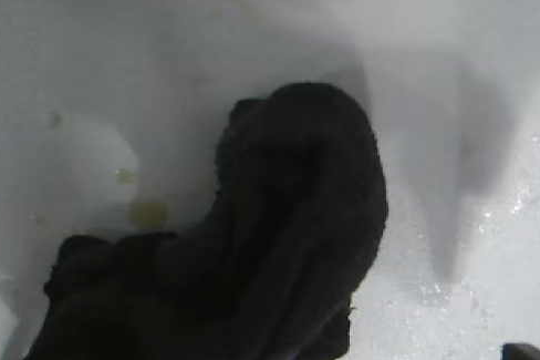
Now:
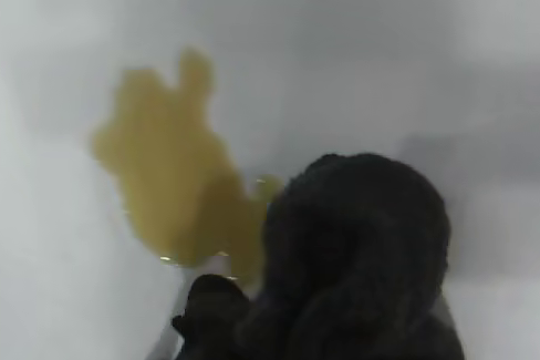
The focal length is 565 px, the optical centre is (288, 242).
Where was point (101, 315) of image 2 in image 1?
out of view
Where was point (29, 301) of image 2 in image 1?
out of view
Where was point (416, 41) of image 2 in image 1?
out of view
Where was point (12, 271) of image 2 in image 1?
out of view
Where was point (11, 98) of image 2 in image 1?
out of view
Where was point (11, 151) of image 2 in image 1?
out of view
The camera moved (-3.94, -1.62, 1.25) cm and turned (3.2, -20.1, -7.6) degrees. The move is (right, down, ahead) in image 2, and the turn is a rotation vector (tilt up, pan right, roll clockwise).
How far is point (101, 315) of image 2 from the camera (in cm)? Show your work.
In image 1: out of view, so can't triangulate
Estimated depth ≈ 20.3 cm
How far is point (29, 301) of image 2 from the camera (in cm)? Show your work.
In image 1: out of view, so can't triangulate
Estimated depth ≈ 21.7 cm
